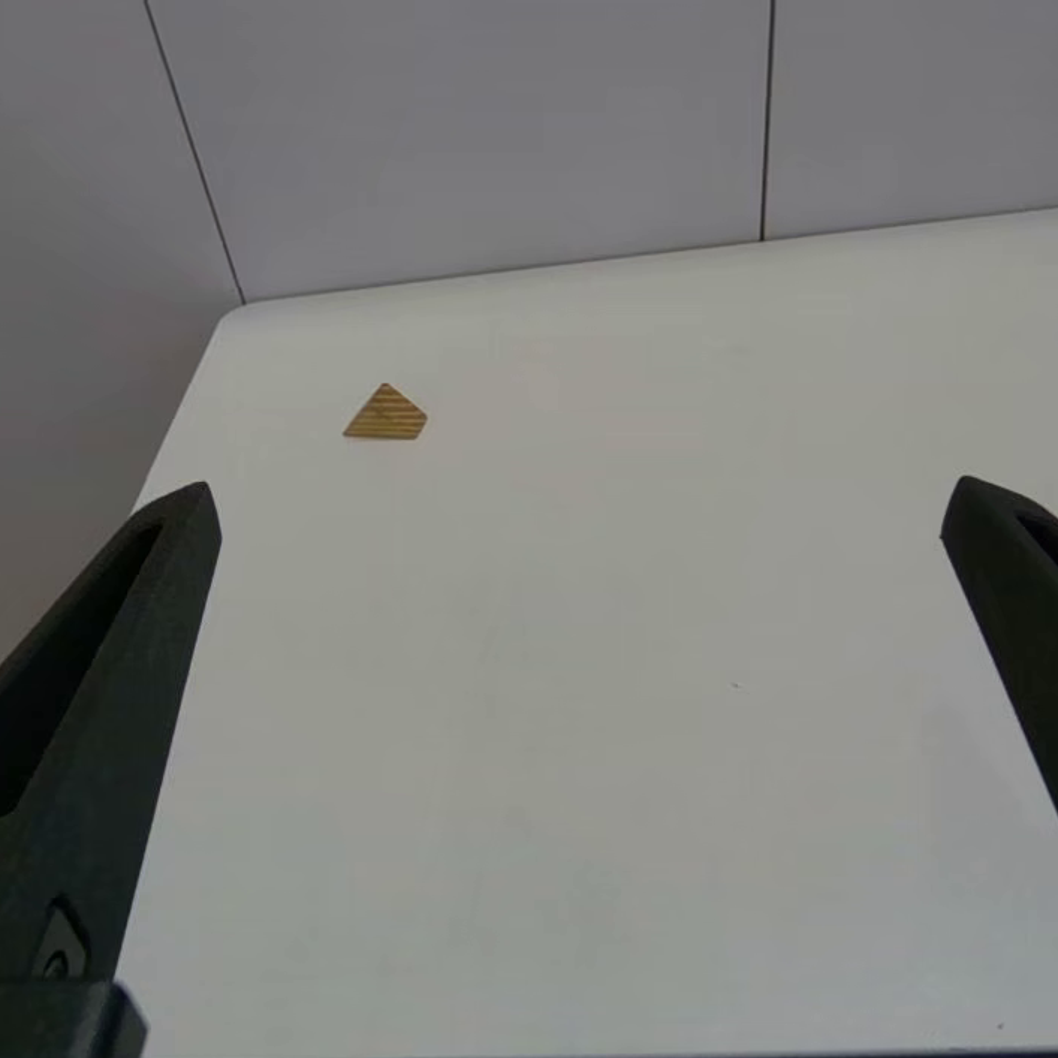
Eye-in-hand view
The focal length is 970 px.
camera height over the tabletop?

It's 320 mm up.

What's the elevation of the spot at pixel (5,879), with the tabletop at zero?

It's 261 mm up.

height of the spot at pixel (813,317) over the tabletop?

It's 0 mm up.

